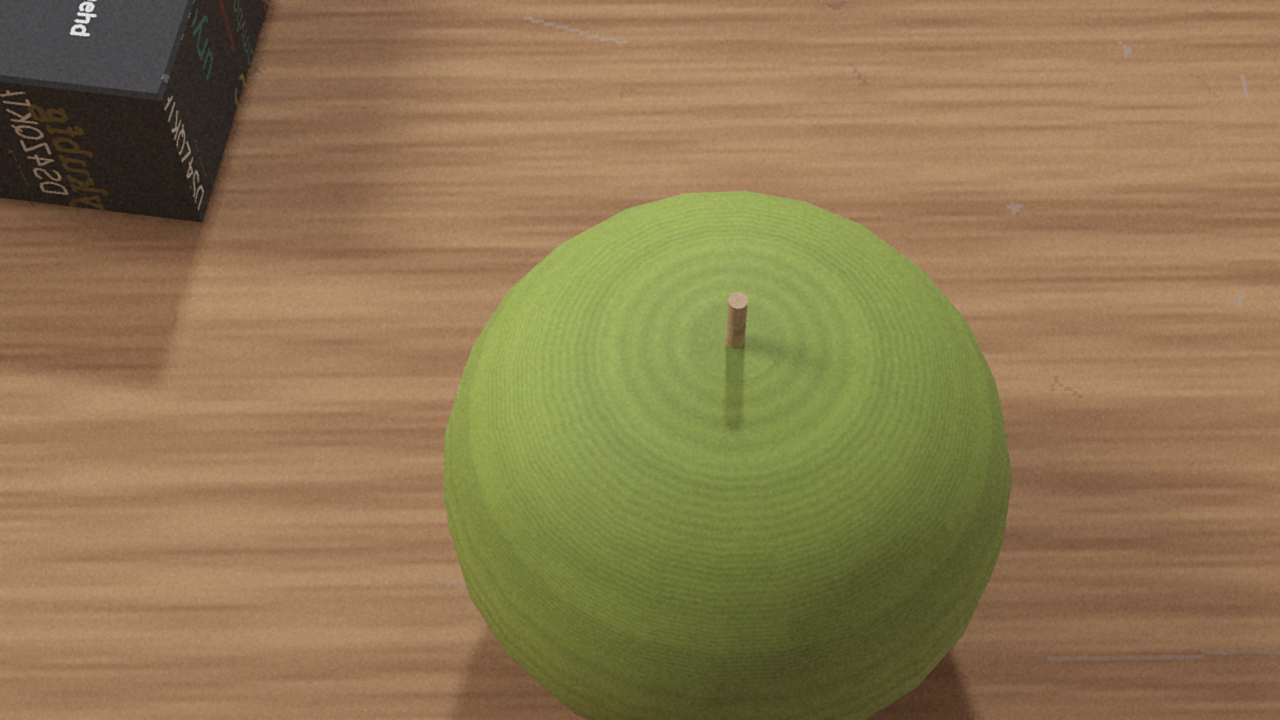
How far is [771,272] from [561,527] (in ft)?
0.146

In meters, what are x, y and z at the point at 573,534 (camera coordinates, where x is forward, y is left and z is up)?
(0.272, 0.009, -0.023)

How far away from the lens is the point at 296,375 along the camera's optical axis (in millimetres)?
359

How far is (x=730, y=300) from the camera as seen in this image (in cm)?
26.4

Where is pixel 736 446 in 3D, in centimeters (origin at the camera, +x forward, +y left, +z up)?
(26.7, -1.2, -1.1)

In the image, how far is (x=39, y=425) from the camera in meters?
0.354

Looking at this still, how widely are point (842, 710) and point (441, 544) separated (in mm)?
86

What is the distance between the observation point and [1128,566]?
1.116 ft

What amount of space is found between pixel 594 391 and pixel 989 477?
0.186 ft

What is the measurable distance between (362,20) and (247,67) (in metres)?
0.024

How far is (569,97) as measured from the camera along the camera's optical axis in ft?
1.274

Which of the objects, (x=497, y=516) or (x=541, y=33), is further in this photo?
(x=541, y=33)

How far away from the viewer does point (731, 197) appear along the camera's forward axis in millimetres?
298

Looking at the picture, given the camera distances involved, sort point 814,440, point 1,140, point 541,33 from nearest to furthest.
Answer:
point 814,440, point 1,140, point 541,33

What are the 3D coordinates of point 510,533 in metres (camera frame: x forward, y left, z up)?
(0.279, 0.017, -0.023)

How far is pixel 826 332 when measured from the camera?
0.903 ft

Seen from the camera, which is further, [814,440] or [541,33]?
[541,33]

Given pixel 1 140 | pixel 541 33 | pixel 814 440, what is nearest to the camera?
pixel 814 440

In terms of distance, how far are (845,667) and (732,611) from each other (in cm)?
1.9

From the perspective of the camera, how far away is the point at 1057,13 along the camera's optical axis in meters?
0.398

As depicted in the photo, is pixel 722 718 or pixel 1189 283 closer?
pixel 722 718

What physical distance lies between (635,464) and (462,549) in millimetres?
37

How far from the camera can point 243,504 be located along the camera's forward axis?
0.346 metres
